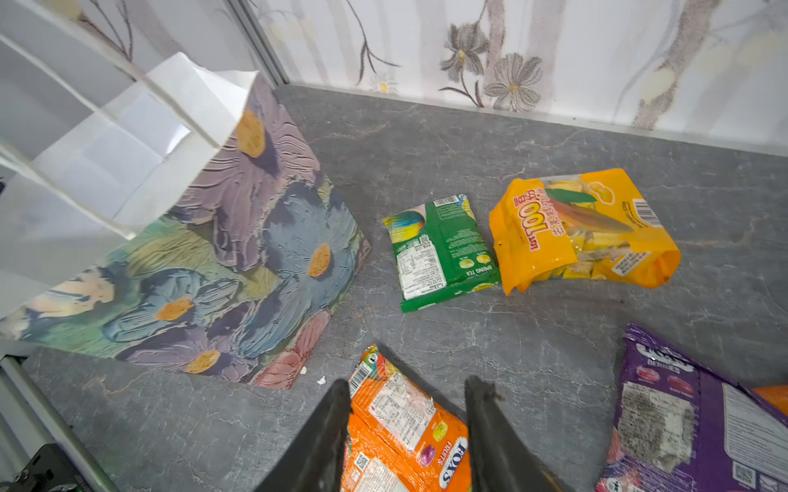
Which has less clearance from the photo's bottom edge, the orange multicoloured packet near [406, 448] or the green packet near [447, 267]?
the orange multicoloured packet
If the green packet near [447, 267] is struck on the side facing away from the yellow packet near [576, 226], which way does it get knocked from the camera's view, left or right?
right
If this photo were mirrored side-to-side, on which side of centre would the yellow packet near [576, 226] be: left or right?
left
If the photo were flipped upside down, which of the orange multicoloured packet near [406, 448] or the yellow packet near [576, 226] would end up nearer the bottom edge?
the yellow packet
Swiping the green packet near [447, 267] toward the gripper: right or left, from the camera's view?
left
